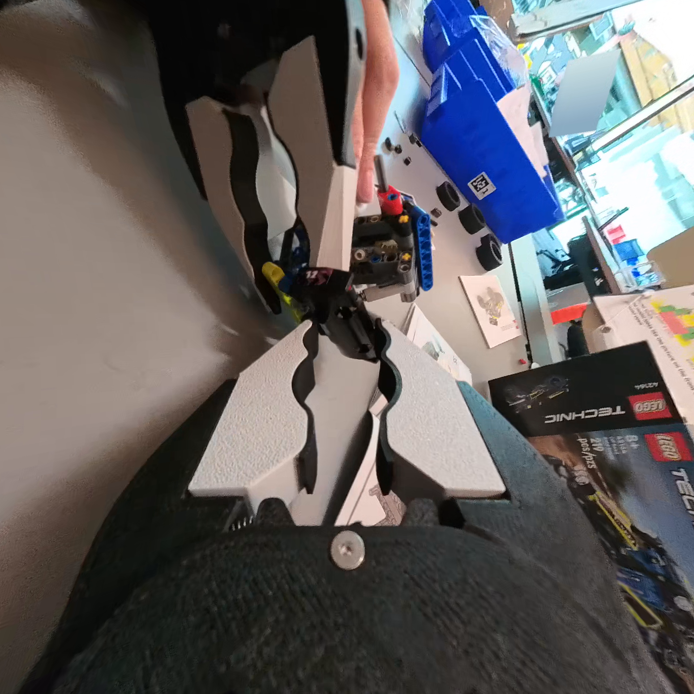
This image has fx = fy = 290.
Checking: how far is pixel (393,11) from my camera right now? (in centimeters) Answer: 60.2 cm
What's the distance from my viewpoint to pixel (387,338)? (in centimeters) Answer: 11.6 cm
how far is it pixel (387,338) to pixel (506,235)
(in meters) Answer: 0.571 m
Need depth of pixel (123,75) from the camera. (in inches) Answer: 6.7 in
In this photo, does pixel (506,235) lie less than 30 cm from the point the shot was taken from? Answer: no
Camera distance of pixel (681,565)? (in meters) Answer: 0.198 m
